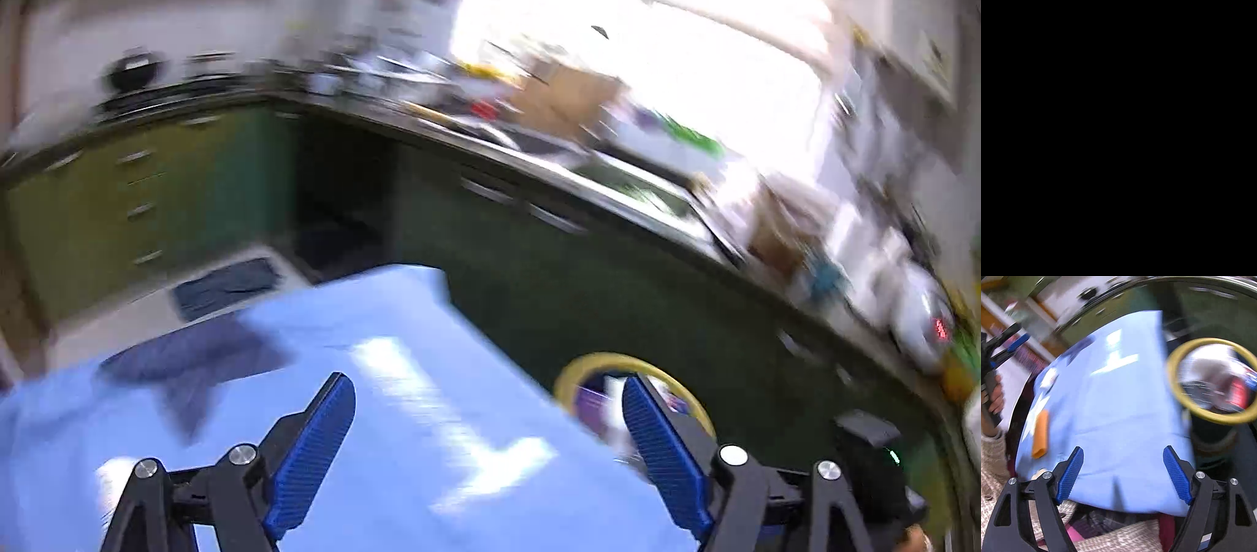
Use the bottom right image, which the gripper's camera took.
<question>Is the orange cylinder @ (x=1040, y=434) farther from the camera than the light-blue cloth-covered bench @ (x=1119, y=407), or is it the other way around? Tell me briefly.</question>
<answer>the orange cylinder</answer>
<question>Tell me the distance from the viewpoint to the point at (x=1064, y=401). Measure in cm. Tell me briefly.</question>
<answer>Close to 33.6 cm.</answer>
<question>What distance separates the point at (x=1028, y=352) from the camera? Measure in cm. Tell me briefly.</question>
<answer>Approximately 108.4 cm.</answer>
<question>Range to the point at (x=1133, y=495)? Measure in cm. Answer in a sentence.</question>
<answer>It's 13.8 cm away.</answer>
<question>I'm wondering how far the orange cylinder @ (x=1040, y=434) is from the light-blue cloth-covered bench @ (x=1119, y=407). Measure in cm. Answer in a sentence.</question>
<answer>It comes to 22.4 cm.</answer>
